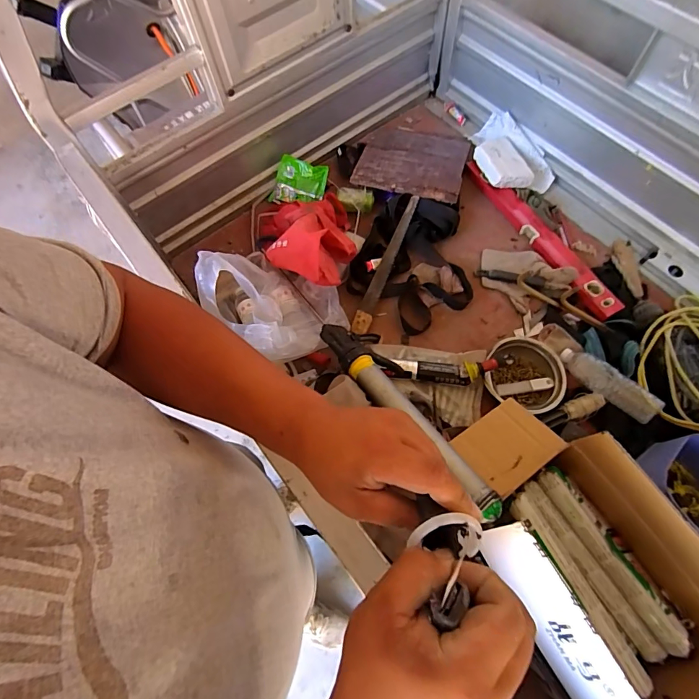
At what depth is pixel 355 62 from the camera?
111.1 centimetres

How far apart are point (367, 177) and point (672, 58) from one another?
703 mm

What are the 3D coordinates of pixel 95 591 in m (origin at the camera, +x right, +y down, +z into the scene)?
(-0.140, 0.133, 0.223)

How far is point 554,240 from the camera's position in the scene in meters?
1.087

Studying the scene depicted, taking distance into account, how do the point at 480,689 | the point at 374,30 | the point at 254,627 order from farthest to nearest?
the point at 374,30
the point at 254,627
the point at 480,689

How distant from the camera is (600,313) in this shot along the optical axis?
101.0 cm

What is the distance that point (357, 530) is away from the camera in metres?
0.444

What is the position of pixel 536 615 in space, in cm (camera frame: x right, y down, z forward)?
(26.6, 37.7, 57.4)

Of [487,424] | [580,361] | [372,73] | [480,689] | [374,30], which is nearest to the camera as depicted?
[480,689]

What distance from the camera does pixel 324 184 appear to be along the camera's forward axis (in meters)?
1.166

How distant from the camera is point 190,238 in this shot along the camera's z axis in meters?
1.167

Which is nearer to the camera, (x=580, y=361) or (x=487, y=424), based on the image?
(x=487, y=424)

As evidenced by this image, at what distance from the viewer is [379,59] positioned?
1165 millimetres

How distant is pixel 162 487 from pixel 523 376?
878 mm

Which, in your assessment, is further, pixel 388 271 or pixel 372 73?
pixel 372 73

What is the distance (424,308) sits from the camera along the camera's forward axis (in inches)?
40.52

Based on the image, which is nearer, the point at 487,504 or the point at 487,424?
the point at 487,504

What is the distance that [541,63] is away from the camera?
106.2cm

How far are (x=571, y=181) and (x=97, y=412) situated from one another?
4.374 feet

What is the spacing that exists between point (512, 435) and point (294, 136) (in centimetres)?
99.7

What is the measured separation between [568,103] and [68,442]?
4.343ft

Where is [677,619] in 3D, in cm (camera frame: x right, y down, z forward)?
(53.9, 44.3, 66.5)

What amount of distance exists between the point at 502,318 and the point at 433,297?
0.183 m
